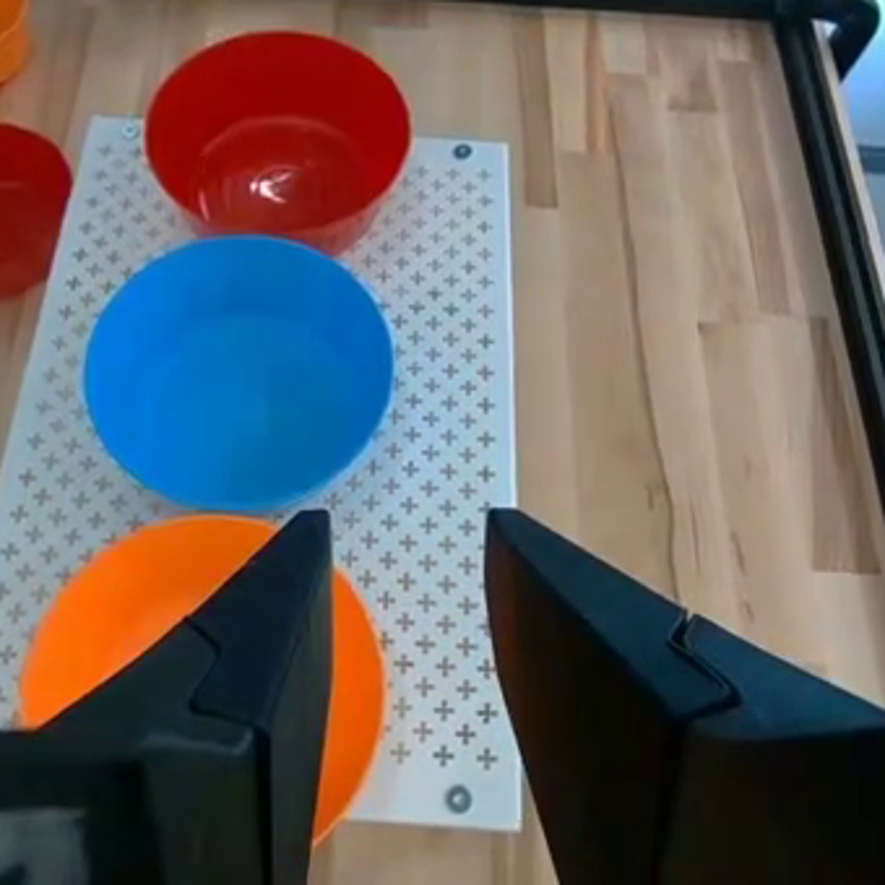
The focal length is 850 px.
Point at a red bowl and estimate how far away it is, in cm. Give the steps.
Pixel: (279, 115)
Endpoints: (147, 117), (404, 157)
Size in pixels = √((404 − 147)² + (157 − 117)²) = 260 px
Real size ≈ 12.0 cm
Distance from the camera = focal length × real size / size in pixels = 850 × 12.0 / 260 = 39.2 cm
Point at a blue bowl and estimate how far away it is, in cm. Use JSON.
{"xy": [238, 355], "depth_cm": 36.8}
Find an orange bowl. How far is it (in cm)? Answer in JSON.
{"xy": [157, 573], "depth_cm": 30.3}
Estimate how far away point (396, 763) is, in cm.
31.1
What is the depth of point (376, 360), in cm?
34.3
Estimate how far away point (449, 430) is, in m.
0.368
